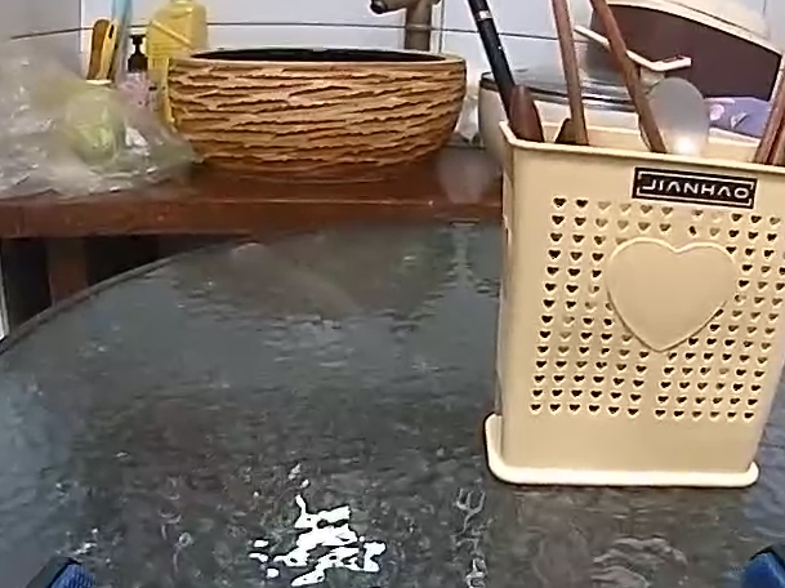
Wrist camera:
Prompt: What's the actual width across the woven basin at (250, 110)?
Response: 14.1 centimeters

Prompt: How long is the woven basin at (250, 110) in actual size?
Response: 34.4 centimeters

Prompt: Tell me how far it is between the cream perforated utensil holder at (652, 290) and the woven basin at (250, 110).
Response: 62.7 centimeters

